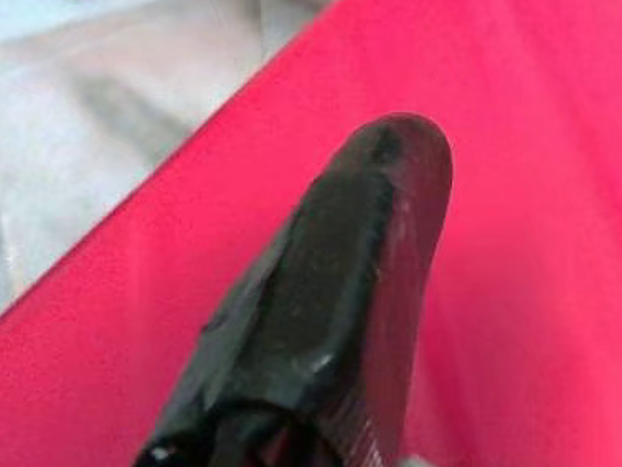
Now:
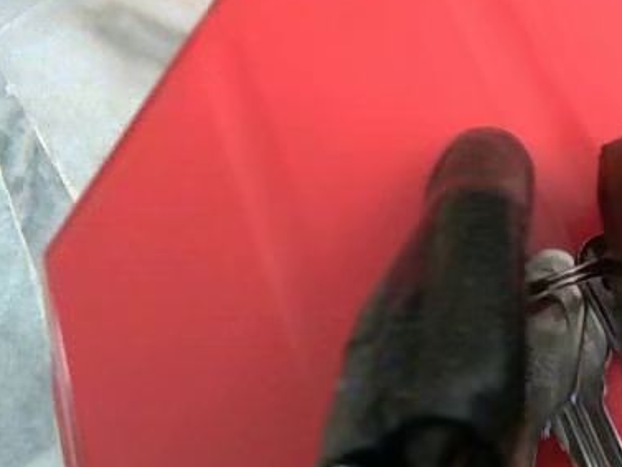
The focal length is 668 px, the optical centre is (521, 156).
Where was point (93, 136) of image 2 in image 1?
[48, 197]
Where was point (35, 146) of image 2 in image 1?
out of view
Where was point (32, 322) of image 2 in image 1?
out of view
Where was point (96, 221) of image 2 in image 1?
out of view
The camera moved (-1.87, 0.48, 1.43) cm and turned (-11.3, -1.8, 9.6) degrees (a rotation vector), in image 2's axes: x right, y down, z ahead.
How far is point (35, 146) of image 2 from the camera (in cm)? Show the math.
Match in image 1: out of view, so can't triangulate
Depth ≈ 59.2 cm
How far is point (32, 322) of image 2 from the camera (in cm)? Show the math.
Match in image 1: out of view, so can't triangulate
Depth ≈ 52.4 cm
